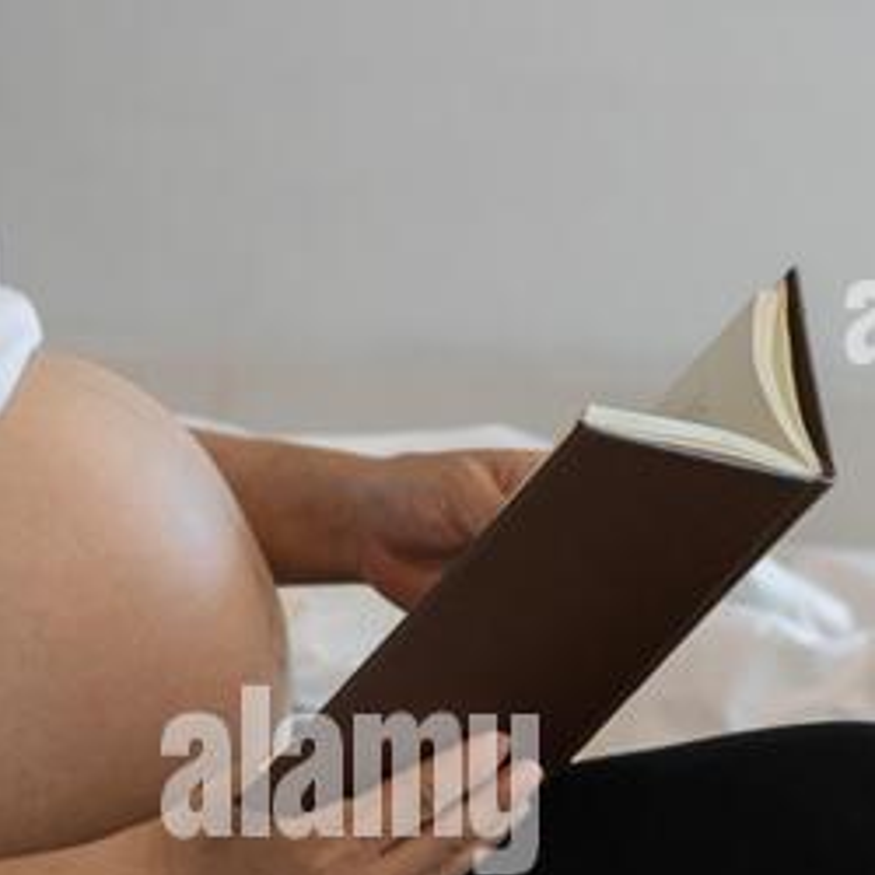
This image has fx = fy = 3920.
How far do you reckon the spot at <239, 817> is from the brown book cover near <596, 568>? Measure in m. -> 0.17 m
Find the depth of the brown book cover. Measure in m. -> 1.42 m
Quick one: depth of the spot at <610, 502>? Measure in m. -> 1.39 m
